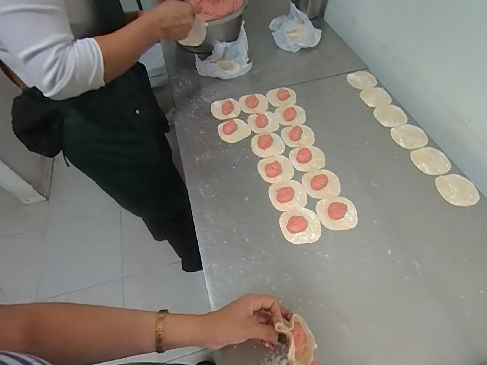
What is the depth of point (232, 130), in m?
0.717
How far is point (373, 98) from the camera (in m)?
0.774
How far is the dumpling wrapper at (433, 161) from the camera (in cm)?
64.5
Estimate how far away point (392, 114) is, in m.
0.733
